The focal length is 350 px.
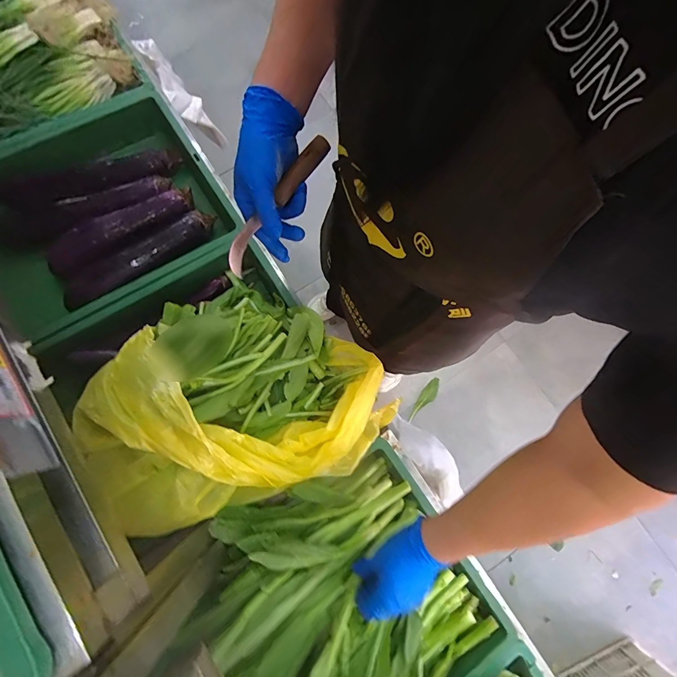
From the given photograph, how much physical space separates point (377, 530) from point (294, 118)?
527mm

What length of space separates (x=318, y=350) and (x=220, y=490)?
23.1 centimetres

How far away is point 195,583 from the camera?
1.211 feet

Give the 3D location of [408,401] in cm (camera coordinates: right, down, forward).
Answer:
(23.9, 21.6, 119.7)

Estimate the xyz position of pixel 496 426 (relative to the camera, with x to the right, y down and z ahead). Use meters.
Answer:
(0.535, 0.299, 1.183)

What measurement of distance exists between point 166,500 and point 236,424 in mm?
124

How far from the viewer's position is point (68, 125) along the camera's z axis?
0.604 meters

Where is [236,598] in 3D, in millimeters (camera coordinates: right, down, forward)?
(-124, 314, 423)

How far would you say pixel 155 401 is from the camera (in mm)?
404

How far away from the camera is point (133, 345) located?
455 mm

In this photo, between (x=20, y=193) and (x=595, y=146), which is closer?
(x=595, y=146)

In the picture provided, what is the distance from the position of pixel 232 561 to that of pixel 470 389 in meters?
0.940

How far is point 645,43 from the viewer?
0.132 metres

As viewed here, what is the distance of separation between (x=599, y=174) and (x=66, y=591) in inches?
13.59

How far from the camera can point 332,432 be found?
1.630ft

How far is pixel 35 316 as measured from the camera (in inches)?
24.57

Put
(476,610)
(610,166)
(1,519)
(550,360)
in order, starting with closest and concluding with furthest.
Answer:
(610,166)
(1,519)
(476,610)
(550,360)

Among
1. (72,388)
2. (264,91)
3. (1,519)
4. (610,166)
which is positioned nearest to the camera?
(610,166)

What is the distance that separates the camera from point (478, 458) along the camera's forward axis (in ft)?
3.871

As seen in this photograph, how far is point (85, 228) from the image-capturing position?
0.593 metres

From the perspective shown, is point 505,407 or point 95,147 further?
point 505,407

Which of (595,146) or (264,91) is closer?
(595,146)

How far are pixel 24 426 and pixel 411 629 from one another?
51.1 centimetres
